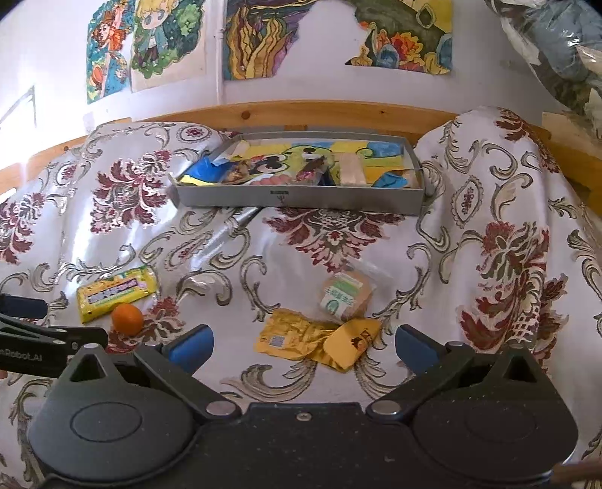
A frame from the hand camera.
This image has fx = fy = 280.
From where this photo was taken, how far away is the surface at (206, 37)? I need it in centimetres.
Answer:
49.9 centimetres.
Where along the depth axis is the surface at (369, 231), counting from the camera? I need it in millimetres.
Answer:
312 millimetres.
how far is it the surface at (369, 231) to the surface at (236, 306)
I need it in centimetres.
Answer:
16.8 centimetres.
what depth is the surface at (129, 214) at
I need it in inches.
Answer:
14.5 inches.
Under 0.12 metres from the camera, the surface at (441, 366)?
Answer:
Yes.
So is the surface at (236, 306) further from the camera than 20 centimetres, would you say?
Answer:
Yes.
